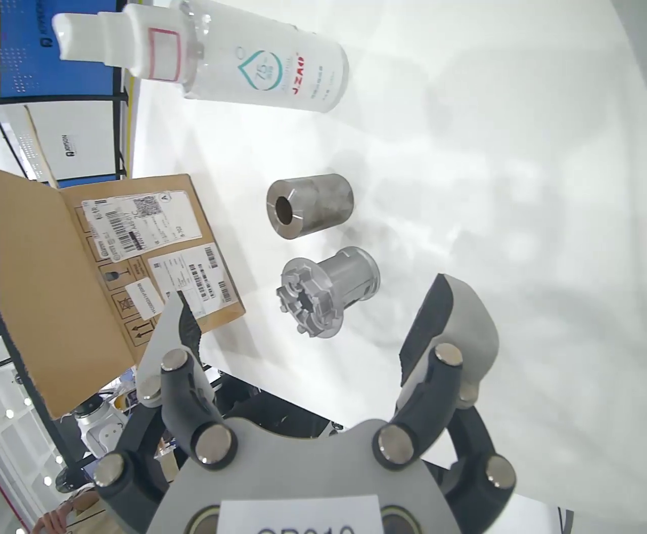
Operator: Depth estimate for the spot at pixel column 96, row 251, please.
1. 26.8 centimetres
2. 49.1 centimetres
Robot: 1. 26.8 centimetres
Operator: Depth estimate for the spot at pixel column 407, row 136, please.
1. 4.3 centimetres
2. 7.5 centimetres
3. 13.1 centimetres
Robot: 3. 13.1 centimetres
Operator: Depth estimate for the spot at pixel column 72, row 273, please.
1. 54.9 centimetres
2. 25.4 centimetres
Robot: 2. 25.4 centimetres
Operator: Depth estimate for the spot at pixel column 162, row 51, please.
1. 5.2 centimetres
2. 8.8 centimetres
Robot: 2. 8.8 centimetres
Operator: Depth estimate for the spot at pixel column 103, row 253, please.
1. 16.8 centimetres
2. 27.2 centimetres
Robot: 2. 27.2 centimetres
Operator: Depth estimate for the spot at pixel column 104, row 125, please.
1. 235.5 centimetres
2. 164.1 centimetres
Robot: 1. 235.5 centimetres
